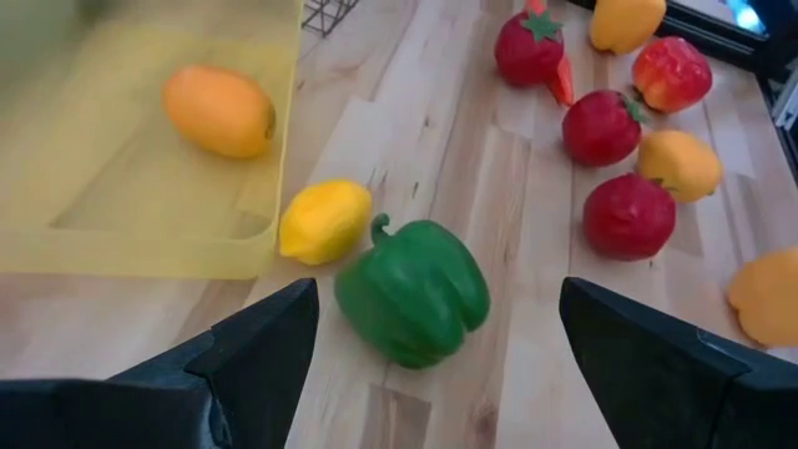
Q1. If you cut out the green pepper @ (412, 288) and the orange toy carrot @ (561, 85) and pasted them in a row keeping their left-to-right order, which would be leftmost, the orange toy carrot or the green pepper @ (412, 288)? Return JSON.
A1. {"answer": "the green pepper"}

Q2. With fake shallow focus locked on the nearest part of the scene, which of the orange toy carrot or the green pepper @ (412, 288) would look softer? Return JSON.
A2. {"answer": "the orange toy carrot"}

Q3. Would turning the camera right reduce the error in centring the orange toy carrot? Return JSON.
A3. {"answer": "yes"}

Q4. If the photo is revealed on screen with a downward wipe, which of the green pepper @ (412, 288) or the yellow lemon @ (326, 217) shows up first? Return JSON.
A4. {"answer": "the yellow lemon"}

